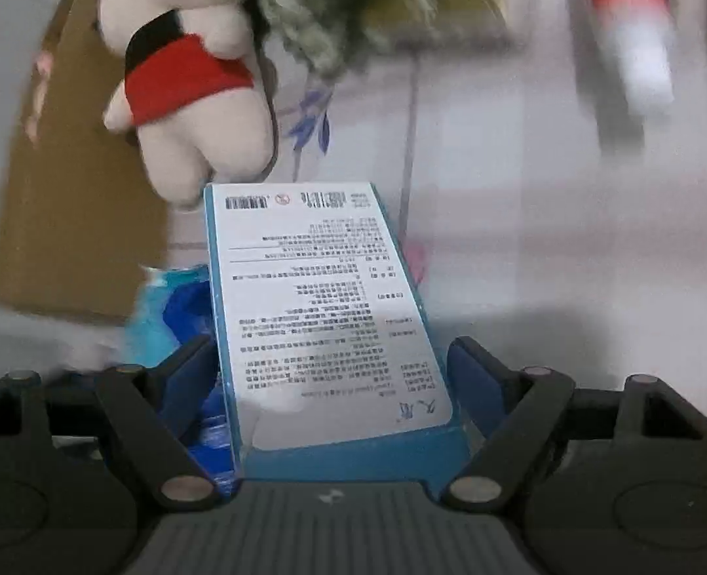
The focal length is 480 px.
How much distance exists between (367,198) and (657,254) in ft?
0.34

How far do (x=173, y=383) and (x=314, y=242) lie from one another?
0.07 metres

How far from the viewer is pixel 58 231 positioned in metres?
0.28

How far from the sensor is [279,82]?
273 millimetres

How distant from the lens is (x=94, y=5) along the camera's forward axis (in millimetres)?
296

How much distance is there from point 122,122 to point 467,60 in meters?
0.23

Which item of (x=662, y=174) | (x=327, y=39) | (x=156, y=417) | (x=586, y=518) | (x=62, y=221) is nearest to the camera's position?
(x=586, y=518)

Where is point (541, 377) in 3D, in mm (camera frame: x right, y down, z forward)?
(39, 19, 95)

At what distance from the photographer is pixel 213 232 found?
0.496 feet

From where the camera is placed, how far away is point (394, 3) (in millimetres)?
183

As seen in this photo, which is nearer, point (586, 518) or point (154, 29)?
point (586, 518)

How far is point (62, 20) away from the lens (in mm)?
465

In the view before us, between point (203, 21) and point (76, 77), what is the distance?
13.7 cm

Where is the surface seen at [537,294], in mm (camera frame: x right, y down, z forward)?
(65, 3, 164)

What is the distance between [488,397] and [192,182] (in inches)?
9.20

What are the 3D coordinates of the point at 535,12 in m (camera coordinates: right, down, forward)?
(0.078, -0.112, 0.171)

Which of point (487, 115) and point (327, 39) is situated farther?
point (327, 39)

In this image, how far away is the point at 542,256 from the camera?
0.540ft

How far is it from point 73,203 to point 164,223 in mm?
73

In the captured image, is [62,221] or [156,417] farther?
[62,221]

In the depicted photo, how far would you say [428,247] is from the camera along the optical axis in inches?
7.73

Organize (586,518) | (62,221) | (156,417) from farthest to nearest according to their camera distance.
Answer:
(62,221)
(156,417)
(586,518)

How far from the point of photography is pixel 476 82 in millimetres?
187
